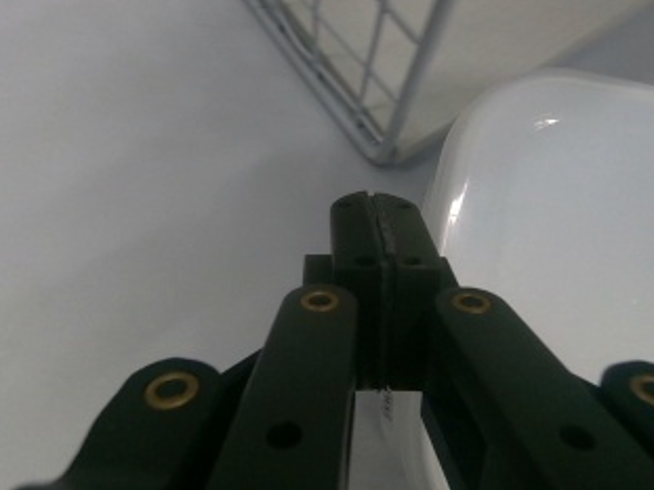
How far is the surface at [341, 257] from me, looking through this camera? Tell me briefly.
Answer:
3.5 in or so.
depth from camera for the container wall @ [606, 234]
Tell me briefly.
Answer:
About 6.4 in from the camera.
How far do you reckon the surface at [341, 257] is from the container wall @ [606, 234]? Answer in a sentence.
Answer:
The distance is about 4.9 in.
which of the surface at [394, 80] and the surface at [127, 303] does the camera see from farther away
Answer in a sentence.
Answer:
I think the surface at [394, 80].
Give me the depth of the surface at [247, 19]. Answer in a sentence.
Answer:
The depth is 6.9 in.
